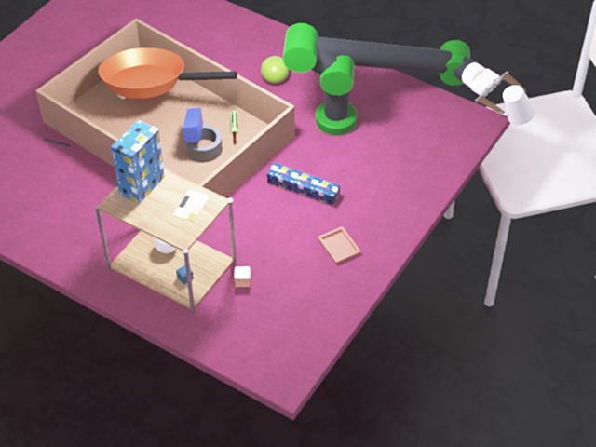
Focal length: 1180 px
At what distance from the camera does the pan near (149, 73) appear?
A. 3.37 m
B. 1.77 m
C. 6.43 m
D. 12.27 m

A.

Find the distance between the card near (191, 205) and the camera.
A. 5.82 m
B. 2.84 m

B.

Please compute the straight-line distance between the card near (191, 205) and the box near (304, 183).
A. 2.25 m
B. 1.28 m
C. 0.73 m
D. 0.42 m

D.

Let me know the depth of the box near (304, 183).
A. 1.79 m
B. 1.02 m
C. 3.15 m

C.

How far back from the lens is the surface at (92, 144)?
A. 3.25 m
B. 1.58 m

A.

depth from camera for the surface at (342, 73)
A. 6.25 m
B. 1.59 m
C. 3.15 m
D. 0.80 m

C.

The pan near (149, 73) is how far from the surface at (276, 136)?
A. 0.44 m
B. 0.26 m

A.

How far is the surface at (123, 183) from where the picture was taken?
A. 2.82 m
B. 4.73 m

A.

